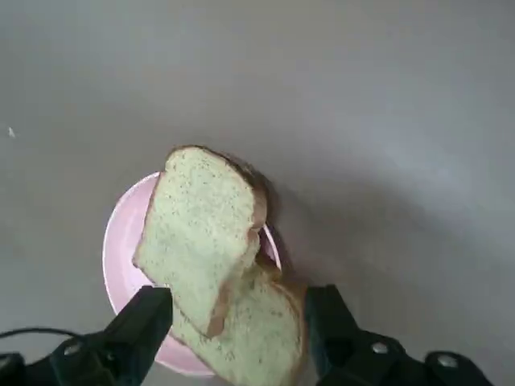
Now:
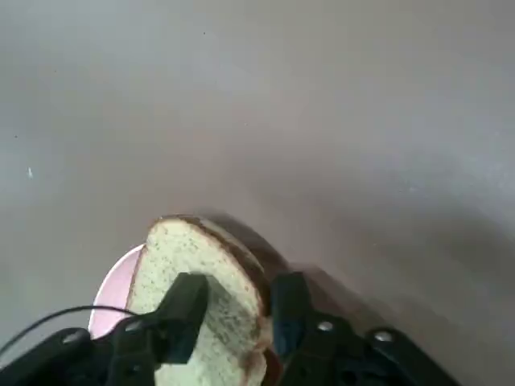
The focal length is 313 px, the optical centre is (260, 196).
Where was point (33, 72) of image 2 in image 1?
[0, 32]
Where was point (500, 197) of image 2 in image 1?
[390, 121]
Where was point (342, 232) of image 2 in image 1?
[298, 151]
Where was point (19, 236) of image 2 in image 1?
[8, 190]
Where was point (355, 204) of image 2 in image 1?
[306, 132]
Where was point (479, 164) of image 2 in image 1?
[379, 101]
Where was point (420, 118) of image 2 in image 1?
[345, 73]
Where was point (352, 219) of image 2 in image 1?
[305, 142]
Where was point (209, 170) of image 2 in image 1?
[197, 116]
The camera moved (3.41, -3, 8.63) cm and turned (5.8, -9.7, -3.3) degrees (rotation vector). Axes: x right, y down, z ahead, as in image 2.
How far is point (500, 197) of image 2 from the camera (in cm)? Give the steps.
In image 1: (390, 121)
Lens distortion: small
With the camera's turn undone = (390, 121) rotated by (-5.8, 9.7, 3.3) degrees = (458, 158)
Parallax in x = 458 - 500 = -42 px
Pixels from centre = 458 - 260 = 198 px
Depth = (focal length * move right - pixels from centre * move ahead) / parallax = (313 * 3.41 - 198 * 8.63) / (-42) = (1067.33 - 1708.74) / (-42) = -641.41 / (-42) = 15.3 cm
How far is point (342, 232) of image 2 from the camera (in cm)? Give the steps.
In image 1: (298, 151)
Lens distortion: small
With the camera's turn undone = (298, 151) rotated by (-5.8, 9.7, 3.3) degrees = (355, 186)
Parallax in y = 186 - 232 = -46 px
Pixels from centre = 186 - 196 = -10 px
Depth = (focal length * move down - pixels from centre * move ahead) / parallax = (313 * (-3) - (-10) * 8.63) / (-46) = (-939 - (-86.3)) / (-46) = -852.7 / (-46) = 18.5 cm
